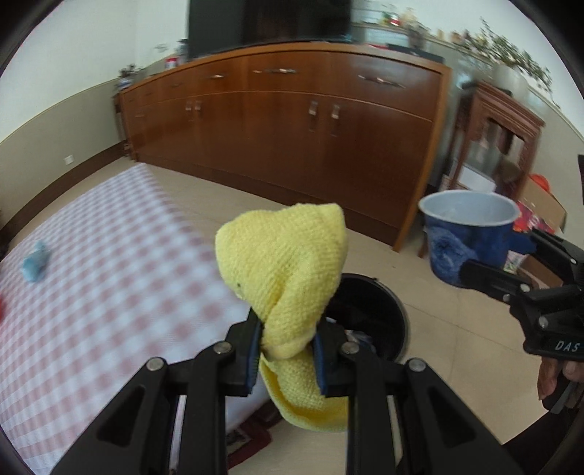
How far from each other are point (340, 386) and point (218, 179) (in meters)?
1.34

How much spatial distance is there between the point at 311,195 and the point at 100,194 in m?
0.82

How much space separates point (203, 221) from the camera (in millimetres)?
1009

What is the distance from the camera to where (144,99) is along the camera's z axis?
1.13 meters

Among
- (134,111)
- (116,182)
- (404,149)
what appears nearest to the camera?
(116,182)

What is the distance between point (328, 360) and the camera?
0.07 m

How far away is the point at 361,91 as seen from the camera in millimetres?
583

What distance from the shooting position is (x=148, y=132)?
4.430ft

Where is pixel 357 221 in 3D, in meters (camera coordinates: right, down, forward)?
(0.311, -0.121, 0.925)

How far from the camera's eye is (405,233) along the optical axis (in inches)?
31.92

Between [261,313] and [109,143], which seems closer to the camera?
[261,313]

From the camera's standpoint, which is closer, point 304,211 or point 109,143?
point 304,211

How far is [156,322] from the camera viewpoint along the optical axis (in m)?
0.16

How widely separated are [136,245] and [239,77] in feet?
3.03

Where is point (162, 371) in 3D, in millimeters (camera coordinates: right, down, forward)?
(-43, 42, 60)

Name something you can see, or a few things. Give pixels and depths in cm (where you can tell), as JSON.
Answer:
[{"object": "yellow knitted cloth", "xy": [285, 266], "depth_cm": 9.0}, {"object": "wooden stand", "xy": [530, 131]}, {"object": "cup", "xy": [467, 233], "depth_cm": 9.7}, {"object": "checked table", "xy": [110, 262], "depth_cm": 20.1}, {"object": "bin", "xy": [379, 311], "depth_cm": 48.1}]

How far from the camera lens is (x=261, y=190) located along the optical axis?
1125 mm

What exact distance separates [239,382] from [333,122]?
2.766 ft
